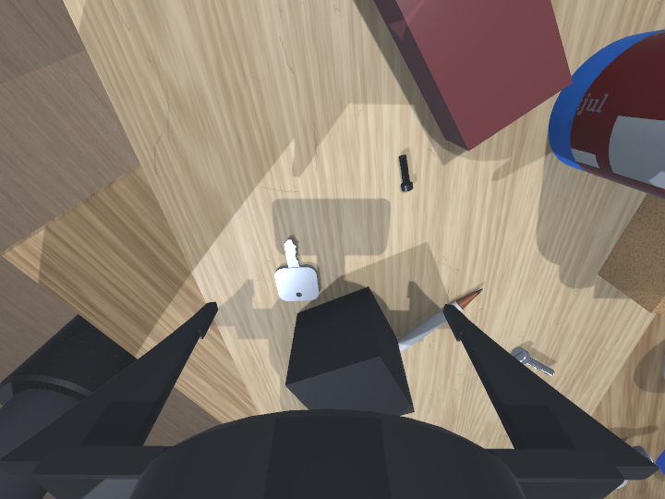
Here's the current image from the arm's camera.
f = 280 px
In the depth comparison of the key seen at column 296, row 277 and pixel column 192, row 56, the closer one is pixel column 192, row 56.
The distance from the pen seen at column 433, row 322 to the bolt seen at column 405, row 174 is 11 centimeters.
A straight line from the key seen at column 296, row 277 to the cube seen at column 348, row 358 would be 6 centimeters long.
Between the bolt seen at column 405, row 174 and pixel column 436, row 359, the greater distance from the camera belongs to pixel column 436, row 359.
